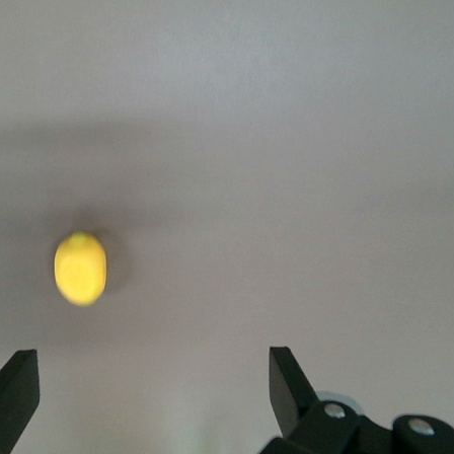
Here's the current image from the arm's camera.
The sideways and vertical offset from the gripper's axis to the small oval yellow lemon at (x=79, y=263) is 4.0 inches left and 1.3 inches down.
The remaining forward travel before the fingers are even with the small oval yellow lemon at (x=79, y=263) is 11.3 inches.
